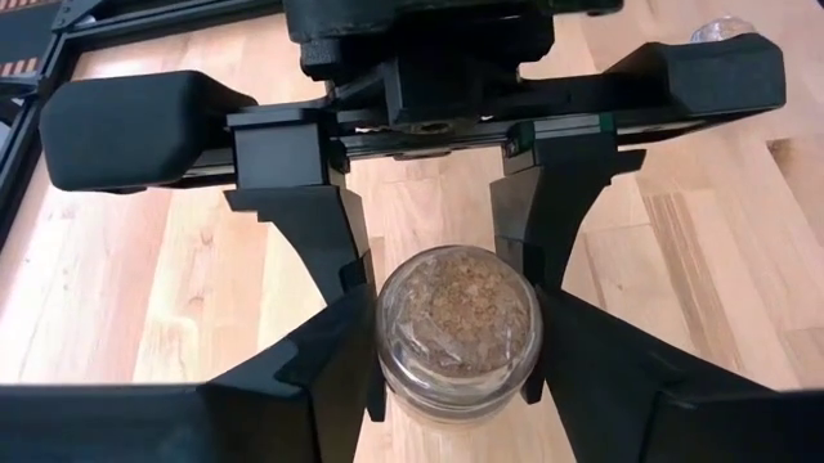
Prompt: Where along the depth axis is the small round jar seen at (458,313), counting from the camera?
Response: around 0.092 m

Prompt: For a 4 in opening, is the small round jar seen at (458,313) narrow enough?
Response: yes

